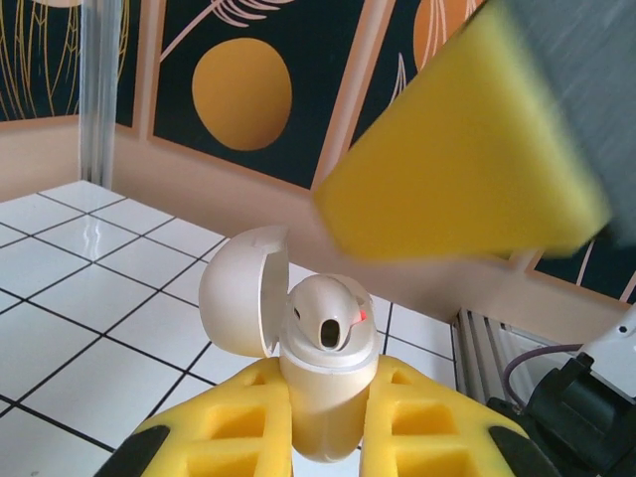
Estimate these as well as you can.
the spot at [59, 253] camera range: 0.513 m
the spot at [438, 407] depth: 0.068 m
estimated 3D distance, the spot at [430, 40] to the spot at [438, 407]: 0.599 m
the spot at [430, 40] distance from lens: 0.557 m
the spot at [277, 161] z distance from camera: 0.678 m
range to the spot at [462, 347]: 0.599 m
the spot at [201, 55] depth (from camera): 0.641 m
